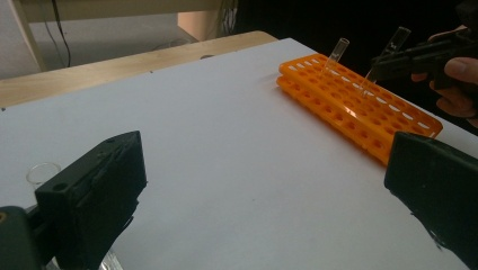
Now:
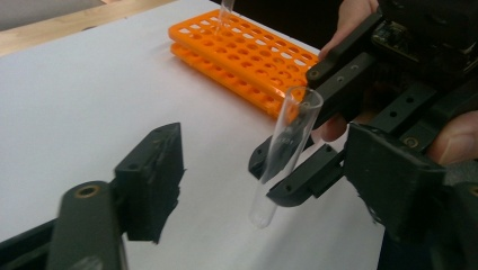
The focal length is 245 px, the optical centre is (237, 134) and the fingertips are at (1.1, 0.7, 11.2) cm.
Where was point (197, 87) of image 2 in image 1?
[297, 115]
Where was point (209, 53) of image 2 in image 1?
[314, 89]
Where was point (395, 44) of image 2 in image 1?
out of view
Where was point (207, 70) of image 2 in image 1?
[308, 102]
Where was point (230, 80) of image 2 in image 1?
[329, 113]
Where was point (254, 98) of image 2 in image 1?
[351, 132]
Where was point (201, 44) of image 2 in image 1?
[307, 81]
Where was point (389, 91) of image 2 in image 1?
out of view
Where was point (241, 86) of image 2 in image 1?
[338, 120]
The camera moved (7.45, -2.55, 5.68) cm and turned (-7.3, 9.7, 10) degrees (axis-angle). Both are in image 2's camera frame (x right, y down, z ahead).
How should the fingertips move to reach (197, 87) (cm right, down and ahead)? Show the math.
Same point in image 1: (297, 115)
Lens distortion: small
Corrected for the turn = (297, 115) rotated by (7.3, -9.7, -10) degrees = (248, 78)
Shift in x = 248 - 197 = 51 px
Pixels from centre = 248 - 237 = 11 px
Depth = (focal length × move right - pixels from centre × move ahead) / shift = (245 × 7.45 - 11 × 5.68) / 51 = (1825.25 - 62.48) / 51 = 1762.77 / 51 = 34.6 cm
Right of the camera = (x - centre x) × depth / focal length = (197 - 237) × 34.6 / 245 = -5.6 cm
Down from the camera = (y - centre y) × depth / focal length = (87 - 134) × 34.6 / 245 = -6.6 cm
From the fingertips = (right, down, depth) - fingertips = (-5.6, -6.6, 34.6) - (1.1, 0.7, 11.2) = (-6.7, -7.3, 23.4) cm
If I closed now, would that point be between the fingertips? no
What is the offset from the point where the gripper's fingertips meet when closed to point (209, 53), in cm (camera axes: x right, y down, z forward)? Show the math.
Same point in image 1: (314, 89)
Lens distortion: small
Corrected for the turn = (314, 89) rotated by (7.3, -9.7, -10) degrees = (261, 49)
Shift in x = 261 - 209 = 52 px
Pixels from centre = 261 - 237 = 24 px
Depth = (focal length × move right - pixels from centre × move ahead) / shift = (245 × 7.45 - 24 × 5.68) / 52 = (1825.25 - 136.32) / 52 = 1688.93 / 52 = 32.5 cm
Right of the camera = (x - centre x) × depth / focal length = (209 - 237) × 32.5 / 245 = -3.7 cm
Down from the camera = (y - centre y) × depth / focal length = (53 - 134) × 32.5 / 245 = -10.7 cm
From the fingertips = (right, down, depth) - fingertips = (-3.7, -10.7, 32.5) - (1.1, 0.7, 11.2) = (-4.8, -11.4, 21.3) cm
If I closed now, would that point be between the fingertips? no
